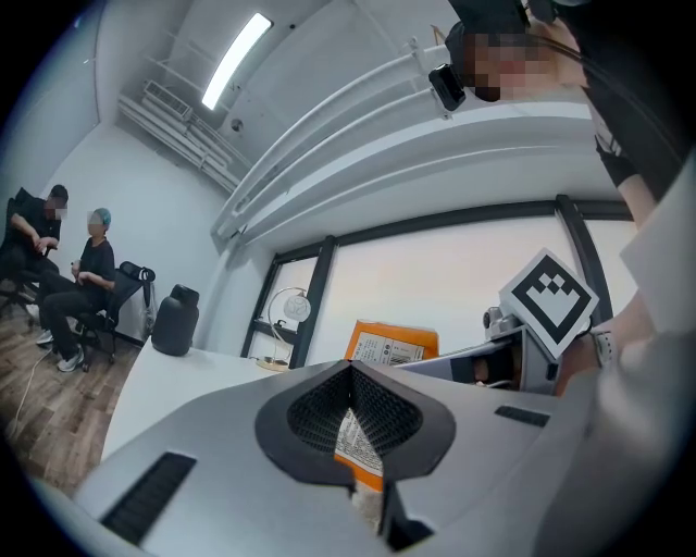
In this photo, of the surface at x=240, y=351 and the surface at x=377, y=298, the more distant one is the surface at x=240, y=351.
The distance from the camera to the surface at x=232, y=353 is one hundred forty-seven centimetres.
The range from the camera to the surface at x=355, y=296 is one hundred thirteen centimetres.
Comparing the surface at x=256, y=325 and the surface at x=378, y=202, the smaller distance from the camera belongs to the surface at x=378, y=202.
